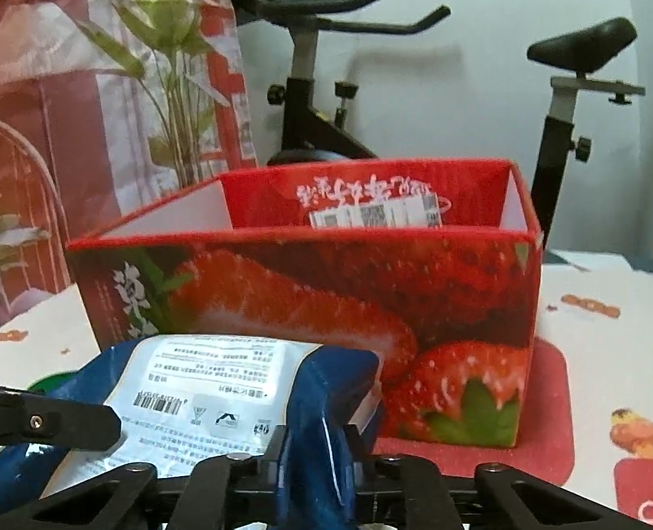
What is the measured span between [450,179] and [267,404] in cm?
30.7

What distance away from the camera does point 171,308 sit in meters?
0.280

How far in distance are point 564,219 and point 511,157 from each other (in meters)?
0.223

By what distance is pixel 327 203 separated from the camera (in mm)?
460

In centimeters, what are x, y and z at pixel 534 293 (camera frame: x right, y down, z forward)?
(9.8, 1.1, 20.3)

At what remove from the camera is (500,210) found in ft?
1.320

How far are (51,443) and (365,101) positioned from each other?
1266 mm

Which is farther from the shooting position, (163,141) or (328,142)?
(328,142)

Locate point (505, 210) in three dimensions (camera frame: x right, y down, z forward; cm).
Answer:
(15.4, -5.0, 37.9)

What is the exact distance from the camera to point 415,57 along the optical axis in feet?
3.827

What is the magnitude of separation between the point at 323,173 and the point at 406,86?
2.896 ft

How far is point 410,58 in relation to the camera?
117.3 centimetres

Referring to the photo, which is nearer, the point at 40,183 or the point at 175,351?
the point at 175,351

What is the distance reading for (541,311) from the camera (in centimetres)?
38.6

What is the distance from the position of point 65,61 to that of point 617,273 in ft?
2.558

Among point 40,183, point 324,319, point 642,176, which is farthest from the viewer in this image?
point 642,176

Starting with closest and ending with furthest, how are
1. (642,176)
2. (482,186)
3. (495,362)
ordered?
1. (495,362)
2. (482,186)
3. (642,176)

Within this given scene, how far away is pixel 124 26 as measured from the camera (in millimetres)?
660

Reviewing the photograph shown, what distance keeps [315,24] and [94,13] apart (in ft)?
1.690

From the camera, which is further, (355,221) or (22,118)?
(22,118)

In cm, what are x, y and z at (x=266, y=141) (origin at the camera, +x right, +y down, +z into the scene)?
(-15.4, -32.3, 116.9)

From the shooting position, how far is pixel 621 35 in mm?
640

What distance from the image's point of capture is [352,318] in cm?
23.9
